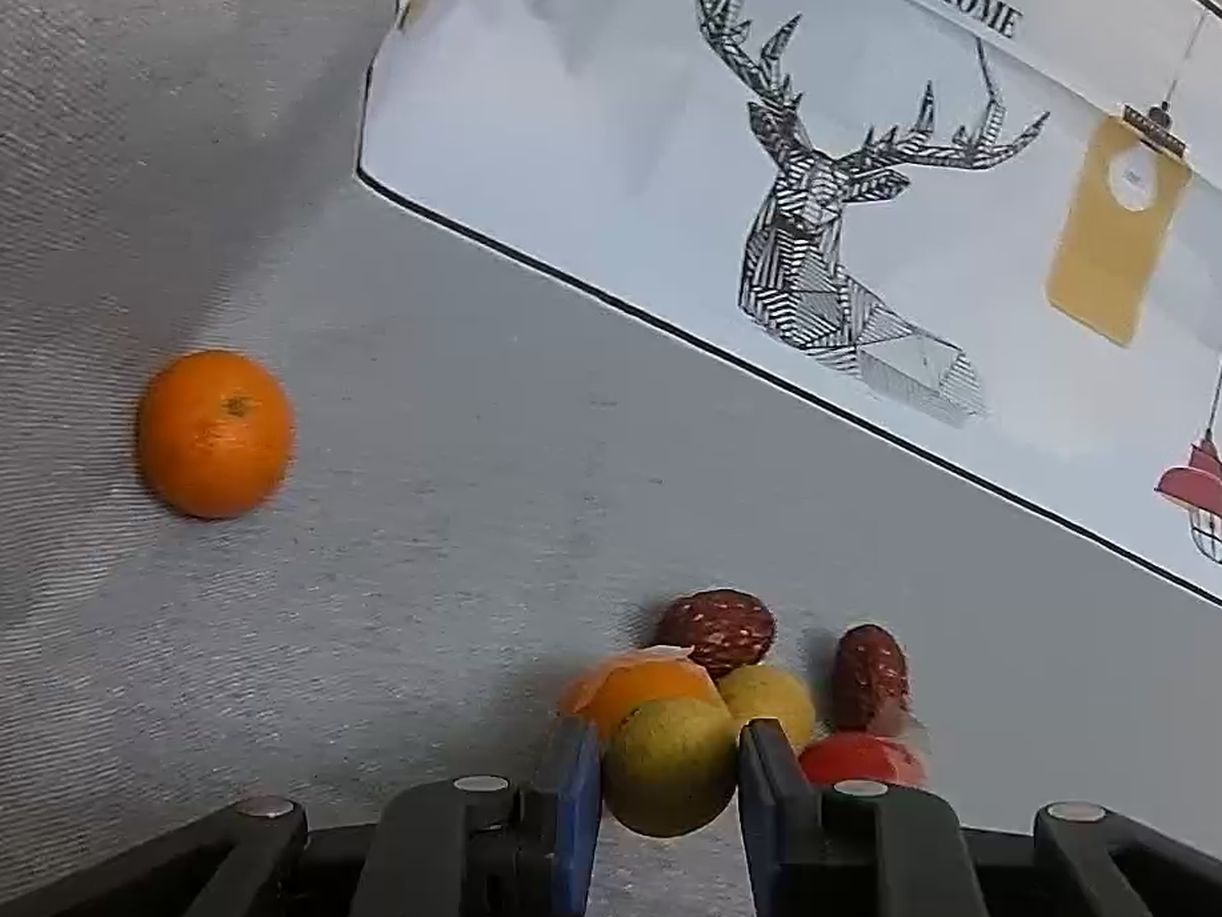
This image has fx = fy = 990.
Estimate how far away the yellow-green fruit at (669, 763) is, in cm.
15.8
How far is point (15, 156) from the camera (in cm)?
11.9
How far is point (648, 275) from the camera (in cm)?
36.5
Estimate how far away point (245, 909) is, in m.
0.074
